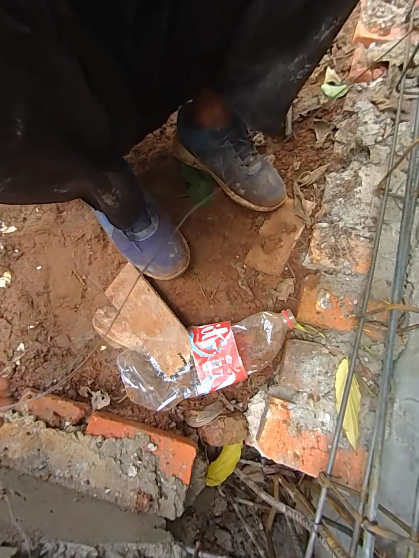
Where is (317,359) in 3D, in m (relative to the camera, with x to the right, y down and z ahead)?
(0.165, 0.123, 0.406)

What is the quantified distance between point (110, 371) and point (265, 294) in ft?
1.016

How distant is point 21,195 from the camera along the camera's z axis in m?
0.205

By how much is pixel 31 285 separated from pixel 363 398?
579mm

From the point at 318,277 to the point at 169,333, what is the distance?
0.853 feet

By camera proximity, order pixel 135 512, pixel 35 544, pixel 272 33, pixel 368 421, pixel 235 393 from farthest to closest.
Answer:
pixel 235 393 > pixel 368 421 > pixel 135 512 > pixel 272 33 > pixel 35 544

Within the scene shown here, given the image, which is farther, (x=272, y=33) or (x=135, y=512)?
(x=135, y=512)

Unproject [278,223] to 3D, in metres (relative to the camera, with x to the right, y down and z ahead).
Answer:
(0.136, -0.107, 0.532)

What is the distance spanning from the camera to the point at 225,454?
502 millimetres

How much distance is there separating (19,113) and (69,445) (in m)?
0.399

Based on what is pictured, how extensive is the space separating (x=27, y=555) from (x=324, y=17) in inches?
23.77

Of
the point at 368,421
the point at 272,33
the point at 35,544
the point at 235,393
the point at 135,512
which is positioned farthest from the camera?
the point at 235,393

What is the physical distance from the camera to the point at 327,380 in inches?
15.59

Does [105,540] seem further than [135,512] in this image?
No

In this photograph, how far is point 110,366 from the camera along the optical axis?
484mm

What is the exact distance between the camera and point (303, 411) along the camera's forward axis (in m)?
0.383

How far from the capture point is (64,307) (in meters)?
0.505

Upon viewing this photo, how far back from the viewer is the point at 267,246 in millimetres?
526

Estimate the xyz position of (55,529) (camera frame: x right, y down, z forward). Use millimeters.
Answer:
(-163, 267, 289)

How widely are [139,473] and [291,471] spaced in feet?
1.094

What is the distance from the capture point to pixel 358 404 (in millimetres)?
380

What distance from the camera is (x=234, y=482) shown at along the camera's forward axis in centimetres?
53.2

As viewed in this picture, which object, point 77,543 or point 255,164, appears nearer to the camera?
point 77,543
